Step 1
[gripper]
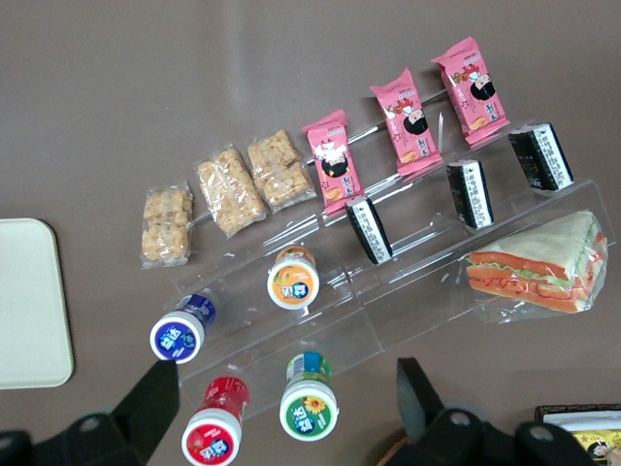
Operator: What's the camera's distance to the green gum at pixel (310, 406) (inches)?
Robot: 13.7 in.
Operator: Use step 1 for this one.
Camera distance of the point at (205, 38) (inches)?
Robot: 20.3 in.
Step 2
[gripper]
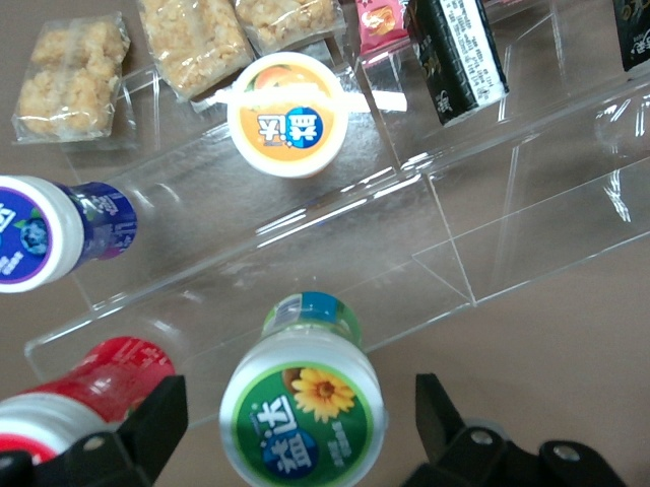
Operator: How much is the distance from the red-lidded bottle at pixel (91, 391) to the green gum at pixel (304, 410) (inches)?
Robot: 3.5 in.
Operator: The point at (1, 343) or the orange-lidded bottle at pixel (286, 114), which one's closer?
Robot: The orange-lidded bottle at pixel (286, 114).
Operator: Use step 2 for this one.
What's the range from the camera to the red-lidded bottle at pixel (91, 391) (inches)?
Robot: 5.9 in.
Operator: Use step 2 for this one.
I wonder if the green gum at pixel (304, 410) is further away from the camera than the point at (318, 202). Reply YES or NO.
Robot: NO.
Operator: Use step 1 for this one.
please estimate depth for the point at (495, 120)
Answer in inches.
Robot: 19.1 in.
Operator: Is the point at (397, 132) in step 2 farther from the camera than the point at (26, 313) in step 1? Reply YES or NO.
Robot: NO.
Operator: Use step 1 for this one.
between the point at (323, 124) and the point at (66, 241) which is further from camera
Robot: The point at (66, 241).
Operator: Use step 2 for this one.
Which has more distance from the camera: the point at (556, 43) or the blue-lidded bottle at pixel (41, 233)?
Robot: The point at (556, 43).
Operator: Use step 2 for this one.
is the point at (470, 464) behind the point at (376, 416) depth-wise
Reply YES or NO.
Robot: NO.
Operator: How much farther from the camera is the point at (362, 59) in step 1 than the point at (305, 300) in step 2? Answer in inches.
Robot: 13.0 in.
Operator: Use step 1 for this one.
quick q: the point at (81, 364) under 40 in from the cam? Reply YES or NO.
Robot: YES.
